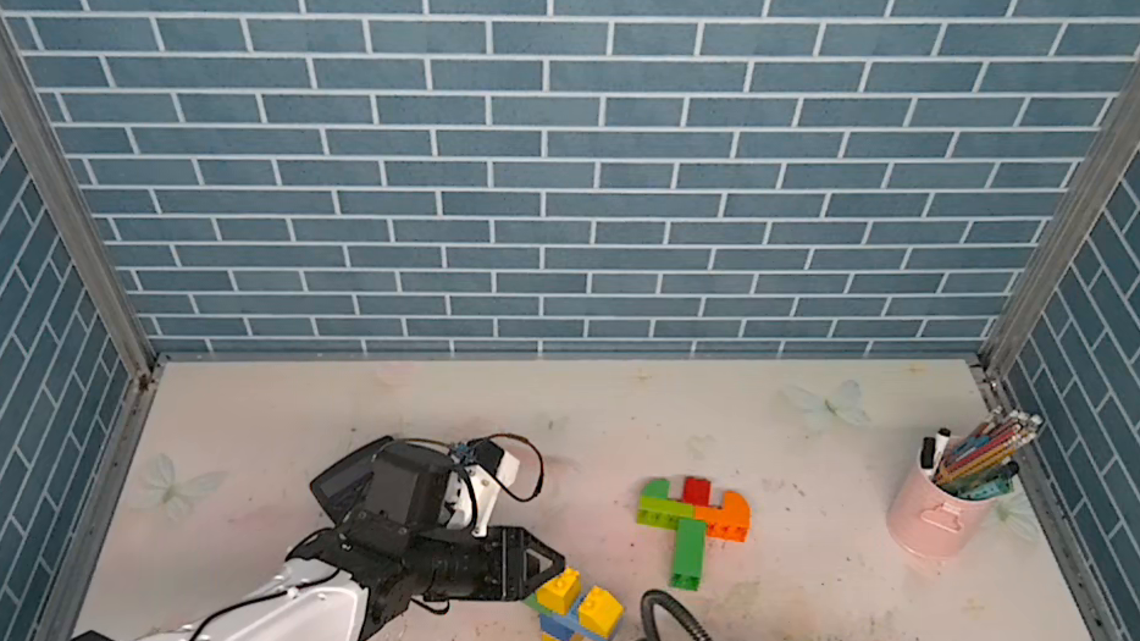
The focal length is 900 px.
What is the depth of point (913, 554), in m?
1.04
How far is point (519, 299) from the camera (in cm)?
119.6
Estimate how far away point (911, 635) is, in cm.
97.4
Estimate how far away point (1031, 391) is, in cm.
121.1
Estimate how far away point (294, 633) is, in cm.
57.6
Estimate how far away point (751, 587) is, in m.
1.01
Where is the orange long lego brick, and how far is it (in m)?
(731, 521), 1.043 m
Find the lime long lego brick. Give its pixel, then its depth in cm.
(659, 513), 105.9 cm
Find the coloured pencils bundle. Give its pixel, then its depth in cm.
(977, 464), 97.0 cm
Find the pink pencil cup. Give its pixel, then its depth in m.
(934, 521), 0.983 m
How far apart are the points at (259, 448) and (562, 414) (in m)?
0.39
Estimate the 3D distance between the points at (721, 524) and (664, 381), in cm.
25.3
